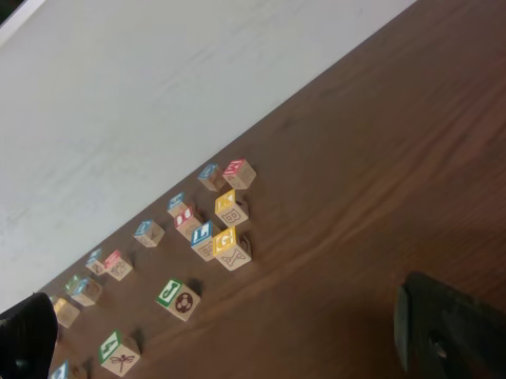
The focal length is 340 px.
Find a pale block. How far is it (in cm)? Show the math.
Position in the image: (178, 299)
Edges: (163, 288), (193, 310)
Size in the image = sqrt((193 - 163)**2 + (310 - 288)**2) = 37 px
Actual size ~ 3.9 cm
Depth = focal length * actual size / size in the image = 340 * 3.9 / 37 = 35.8 cm
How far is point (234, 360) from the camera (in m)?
0.287
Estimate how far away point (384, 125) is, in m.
0.382
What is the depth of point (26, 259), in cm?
68.6
